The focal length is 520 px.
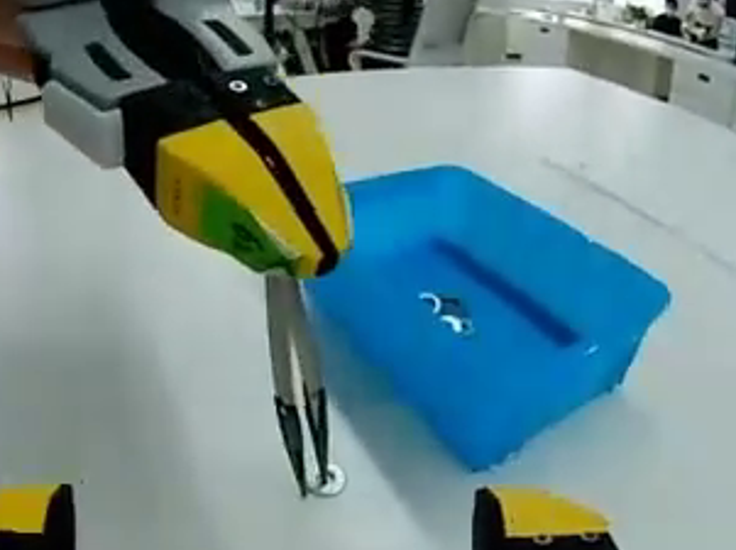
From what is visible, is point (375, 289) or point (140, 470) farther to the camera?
point (375, 289)

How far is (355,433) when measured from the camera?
20.6 centimetres

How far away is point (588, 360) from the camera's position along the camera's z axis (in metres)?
0.177

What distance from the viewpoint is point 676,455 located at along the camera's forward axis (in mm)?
197

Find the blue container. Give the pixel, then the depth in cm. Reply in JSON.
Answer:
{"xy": [485, 304], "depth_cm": 28.5}

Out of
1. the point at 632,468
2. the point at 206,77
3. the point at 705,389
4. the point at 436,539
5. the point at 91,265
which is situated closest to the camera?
the point at 206,77

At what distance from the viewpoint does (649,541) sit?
0.528 feet

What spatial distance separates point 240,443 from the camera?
0.195 meters

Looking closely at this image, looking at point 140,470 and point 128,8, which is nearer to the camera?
point 128,8

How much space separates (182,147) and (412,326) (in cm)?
11.8

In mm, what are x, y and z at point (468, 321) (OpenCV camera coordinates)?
(53, 24, 267)

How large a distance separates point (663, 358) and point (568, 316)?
65mm

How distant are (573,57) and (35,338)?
325.8cm

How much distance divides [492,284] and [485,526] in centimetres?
18.0

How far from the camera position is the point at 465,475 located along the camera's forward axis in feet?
0.625

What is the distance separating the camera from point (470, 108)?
0.660 metres

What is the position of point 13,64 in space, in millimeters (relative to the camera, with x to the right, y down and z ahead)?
(-151, -93, 172)

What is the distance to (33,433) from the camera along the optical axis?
0.180 m
